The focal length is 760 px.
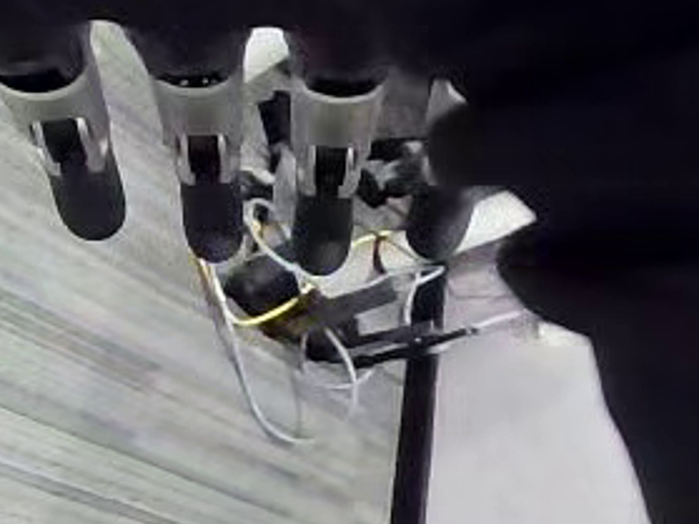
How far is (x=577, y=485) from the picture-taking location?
2.603 ft

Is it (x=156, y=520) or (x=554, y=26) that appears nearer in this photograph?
(x=554, y=26)

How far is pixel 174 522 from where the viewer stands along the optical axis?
693 mm

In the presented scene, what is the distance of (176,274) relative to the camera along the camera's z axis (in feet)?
2.58

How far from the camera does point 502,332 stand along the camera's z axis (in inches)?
37.34

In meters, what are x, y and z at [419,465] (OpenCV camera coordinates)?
(0.089, 0.258, 0.928)

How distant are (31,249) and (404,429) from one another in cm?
52.7

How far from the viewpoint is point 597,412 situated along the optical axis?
822mm

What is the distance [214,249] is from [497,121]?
0.403ft

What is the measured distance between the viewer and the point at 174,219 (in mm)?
806

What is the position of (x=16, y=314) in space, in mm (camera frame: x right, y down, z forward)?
(-294, 47, 638)

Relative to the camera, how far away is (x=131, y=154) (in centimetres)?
79.2

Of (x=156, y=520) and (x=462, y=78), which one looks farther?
(x=156, y=520)

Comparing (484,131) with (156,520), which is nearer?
(484,131)

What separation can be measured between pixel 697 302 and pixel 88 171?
0.12 m

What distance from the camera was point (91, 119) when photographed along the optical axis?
5.43 inches

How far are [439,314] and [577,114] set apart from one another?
97.4 cm

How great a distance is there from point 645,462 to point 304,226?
11.3cm

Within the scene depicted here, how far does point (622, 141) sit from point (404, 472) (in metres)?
0.93

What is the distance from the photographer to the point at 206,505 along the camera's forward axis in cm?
72.6

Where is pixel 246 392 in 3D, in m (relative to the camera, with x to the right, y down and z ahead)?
(-0.113, 0.146, 0.808)
